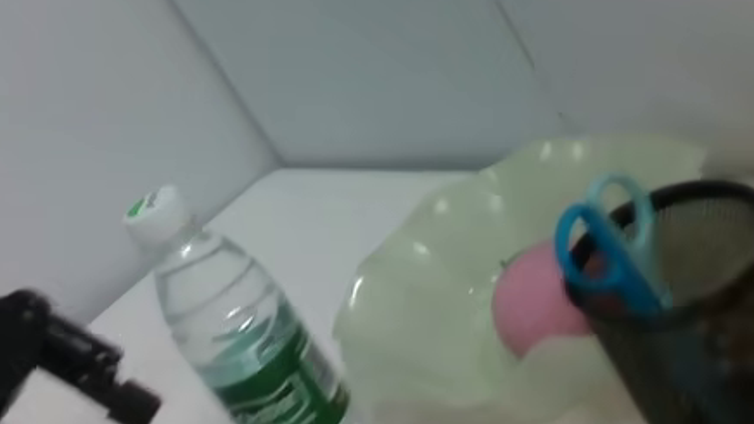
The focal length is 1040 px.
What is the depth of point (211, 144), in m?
1.03
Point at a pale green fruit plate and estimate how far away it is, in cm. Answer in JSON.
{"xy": [422, 352], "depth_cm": 58.1}
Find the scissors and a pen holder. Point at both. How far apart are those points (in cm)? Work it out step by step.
Scissors: pixel (630, 276), depth ~ 38.5 cm
Pen holder: pixel (737, 374), depth ~ 36.3 cm
Difference in the image plane ~ 4.2 cm
Depth difference = 38.5 - 36.3 = 2.2 cm
Distance = sqrt(difference in the image plane**2 + depth difference**2) = sqrt(4.2**2 + 2.2**2) = 4.7 cm
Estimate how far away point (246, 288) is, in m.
0.53
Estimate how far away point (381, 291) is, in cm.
60.5
